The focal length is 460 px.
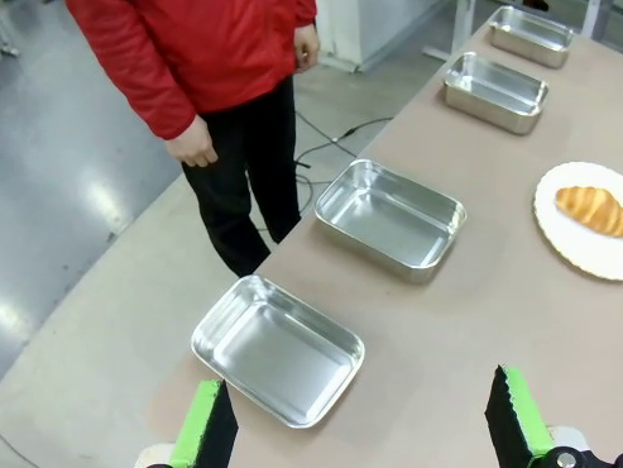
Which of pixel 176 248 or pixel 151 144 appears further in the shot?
pixel 151 144

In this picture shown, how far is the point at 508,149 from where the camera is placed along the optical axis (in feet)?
2.35

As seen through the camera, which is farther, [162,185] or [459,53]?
[162,185]

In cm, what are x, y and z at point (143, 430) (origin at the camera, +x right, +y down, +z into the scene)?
(-58.0, 65.9, 139.2)

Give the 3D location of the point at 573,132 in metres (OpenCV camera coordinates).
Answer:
(0.474, -0.193, 0.731)

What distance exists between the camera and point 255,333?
566 millimetres

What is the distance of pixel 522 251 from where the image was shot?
0.60 metres

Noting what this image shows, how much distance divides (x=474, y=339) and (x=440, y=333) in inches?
1.75

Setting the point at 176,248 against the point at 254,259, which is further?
the point at 176,248

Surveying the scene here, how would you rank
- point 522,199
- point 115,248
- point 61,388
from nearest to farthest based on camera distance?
point 522,199, point 61,388, point 115,248

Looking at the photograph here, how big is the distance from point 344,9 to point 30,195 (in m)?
1.89

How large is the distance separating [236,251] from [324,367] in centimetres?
89.7

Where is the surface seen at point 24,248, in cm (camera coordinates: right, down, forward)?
(-139.9, 4.9, 193.6)

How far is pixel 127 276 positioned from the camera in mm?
1769

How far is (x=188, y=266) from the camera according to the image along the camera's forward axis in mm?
1764

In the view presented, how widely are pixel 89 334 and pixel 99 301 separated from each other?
146 mm

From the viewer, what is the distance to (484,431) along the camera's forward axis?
1.537 ft

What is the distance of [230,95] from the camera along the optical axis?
86.6 centimetres

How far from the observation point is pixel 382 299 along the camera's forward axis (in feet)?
1.92

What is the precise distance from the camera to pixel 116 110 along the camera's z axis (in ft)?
8.04

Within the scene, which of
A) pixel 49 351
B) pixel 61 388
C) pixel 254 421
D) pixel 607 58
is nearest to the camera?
pixel 254 421

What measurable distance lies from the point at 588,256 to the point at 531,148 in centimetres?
22.9

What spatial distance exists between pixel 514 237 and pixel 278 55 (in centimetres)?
56.9
